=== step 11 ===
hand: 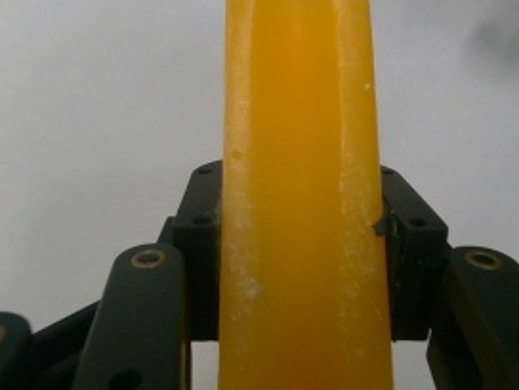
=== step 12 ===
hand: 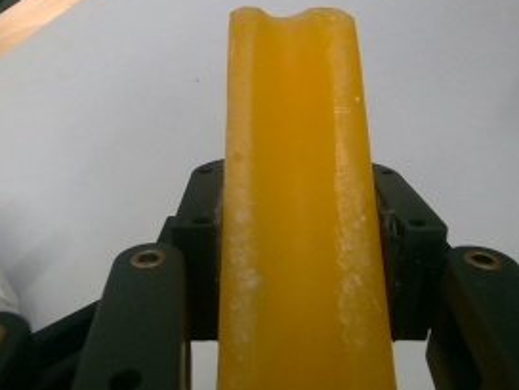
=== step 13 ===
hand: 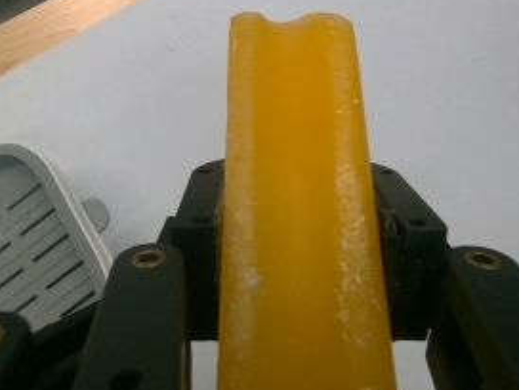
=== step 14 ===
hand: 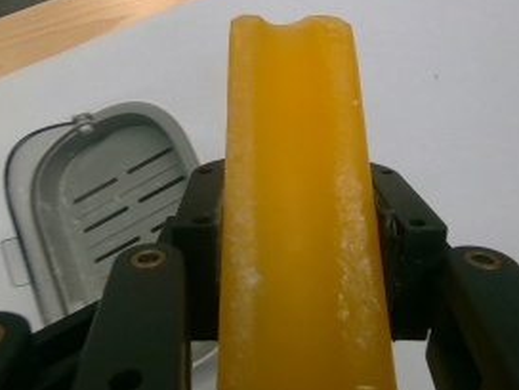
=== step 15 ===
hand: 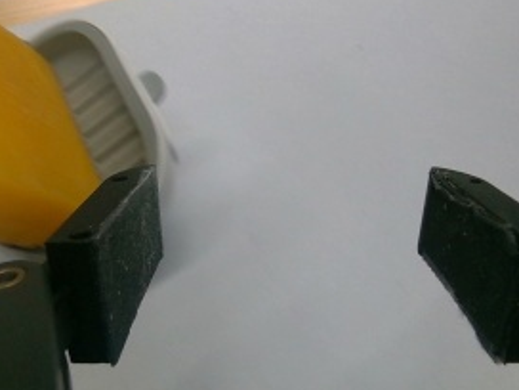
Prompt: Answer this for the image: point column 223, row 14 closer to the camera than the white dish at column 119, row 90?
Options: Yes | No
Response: No

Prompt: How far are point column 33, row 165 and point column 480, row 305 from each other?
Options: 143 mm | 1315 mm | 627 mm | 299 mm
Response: 143 mm

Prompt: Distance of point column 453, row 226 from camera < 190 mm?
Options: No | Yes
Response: Yes

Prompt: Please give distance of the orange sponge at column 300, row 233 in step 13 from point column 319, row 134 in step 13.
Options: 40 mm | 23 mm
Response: 23 mm

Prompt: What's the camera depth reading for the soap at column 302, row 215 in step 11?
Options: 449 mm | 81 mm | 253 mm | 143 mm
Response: 81 mm

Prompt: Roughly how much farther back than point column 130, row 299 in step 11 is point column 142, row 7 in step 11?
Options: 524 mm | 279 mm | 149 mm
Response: 149 mm

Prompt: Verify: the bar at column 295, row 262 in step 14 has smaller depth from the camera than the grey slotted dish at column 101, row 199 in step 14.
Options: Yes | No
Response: Yes

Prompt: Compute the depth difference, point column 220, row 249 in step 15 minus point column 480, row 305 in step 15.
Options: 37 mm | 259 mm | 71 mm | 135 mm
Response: 135 mm

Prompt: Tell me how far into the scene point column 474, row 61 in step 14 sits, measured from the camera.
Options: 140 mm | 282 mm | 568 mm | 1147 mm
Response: 282 mm

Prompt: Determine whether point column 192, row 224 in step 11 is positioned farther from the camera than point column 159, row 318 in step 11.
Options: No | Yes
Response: Yes

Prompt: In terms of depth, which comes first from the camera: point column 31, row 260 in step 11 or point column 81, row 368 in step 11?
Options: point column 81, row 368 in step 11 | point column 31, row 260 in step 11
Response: point column 81, row 368 in step 11

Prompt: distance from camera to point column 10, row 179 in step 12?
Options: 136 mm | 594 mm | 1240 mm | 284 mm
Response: 284 mm

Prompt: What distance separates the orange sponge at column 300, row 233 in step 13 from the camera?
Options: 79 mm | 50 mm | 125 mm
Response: 79 mm

